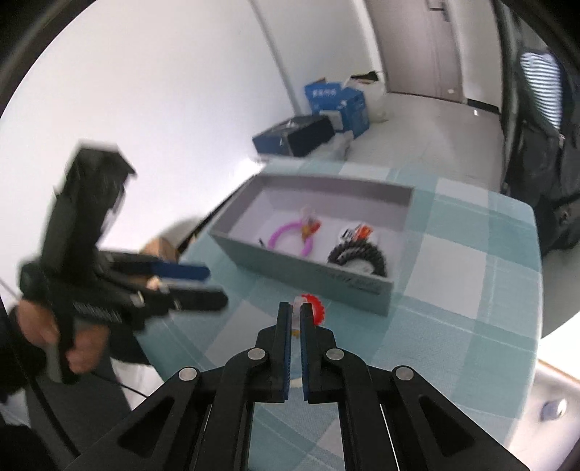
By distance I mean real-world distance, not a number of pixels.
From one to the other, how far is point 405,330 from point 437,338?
0.030 m

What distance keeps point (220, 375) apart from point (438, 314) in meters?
0.172

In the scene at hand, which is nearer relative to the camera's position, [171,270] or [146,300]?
[146,300]

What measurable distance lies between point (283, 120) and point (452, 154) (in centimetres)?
97.9

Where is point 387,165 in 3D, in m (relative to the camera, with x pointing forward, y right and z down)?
(0.993, 0.459, -0.429)

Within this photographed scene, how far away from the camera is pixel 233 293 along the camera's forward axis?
23.8cm

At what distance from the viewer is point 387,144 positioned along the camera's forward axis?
43.69 inches

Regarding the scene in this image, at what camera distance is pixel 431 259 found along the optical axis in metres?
0.188

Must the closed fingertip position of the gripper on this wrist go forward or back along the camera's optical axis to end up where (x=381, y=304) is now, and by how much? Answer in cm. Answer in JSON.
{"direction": "forward", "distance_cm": 2.9}

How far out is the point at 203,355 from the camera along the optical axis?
19.9cm

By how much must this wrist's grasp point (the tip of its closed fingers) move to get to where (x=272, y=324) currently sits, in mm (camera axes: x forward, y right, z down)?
(73, -23, 33)

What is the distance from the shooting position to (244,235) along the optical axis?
263 millimetres

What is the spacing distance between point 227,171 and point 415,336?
42.43 inches

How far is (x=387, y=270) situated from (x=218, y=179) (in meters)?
1.006

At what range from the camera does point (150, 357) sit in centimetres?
21.2

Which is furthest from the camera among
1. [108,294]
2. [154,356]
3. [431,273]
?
[154,356]

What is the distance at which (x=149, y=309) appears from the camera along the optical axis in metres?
0.104

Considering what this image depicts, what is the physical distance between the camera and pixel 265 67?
0.888m

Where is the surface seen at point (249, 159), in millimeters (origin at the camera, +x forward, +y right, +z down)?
(1087, -243, -481)

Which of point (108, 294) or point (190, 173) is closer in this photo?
point (108, 294)

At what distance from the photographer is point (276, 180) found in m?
0.250

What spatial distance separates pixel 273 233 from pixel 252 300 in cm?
9.0

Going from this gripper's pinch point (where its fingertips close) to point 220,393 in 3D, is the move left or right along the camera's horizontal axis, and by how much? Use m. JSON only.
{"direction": "left", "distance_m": 0.024}

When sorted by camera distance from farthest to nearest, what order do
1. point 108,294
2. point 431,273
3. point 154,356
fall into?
point 154,356 → point 431,273 → point 108,294

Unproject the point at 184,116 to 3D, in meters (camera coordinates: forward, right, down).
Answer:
(0.747, -0.479, -0.581)

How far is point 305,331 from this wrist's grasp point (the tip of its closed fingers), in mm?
36
